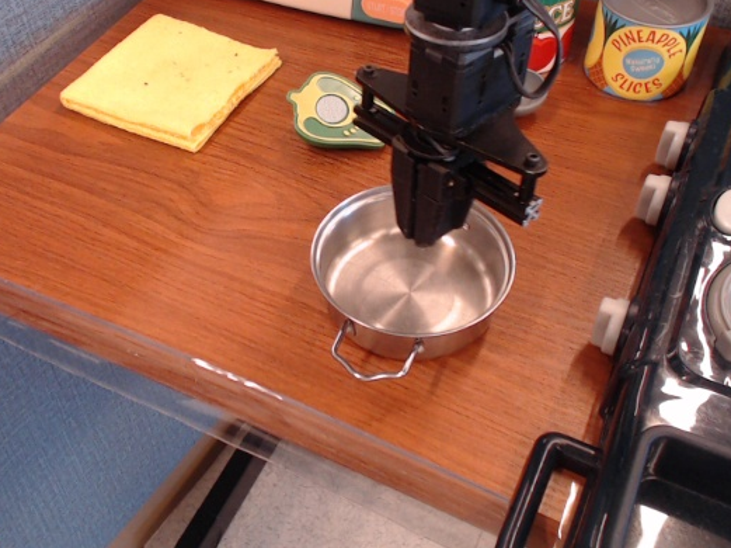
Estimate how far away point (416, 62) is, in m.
0.346
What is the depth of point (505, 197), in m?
0.349
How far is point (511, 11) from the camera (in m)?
0.340
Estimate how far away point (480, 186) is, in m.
0.358
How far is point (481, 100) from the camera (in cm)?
35.0
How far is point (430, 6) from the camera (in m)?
0.325
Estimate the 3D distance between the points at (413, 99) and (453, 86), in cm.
2.6
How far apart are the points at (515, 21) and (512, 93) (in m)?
0.036
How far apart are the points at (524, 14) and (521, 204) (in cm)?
7.5
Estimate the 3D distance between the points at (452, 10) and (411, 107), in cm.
5.3
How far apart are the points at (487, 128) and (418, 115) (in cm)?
2.9
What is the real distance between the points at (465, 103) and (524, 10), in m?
0.044
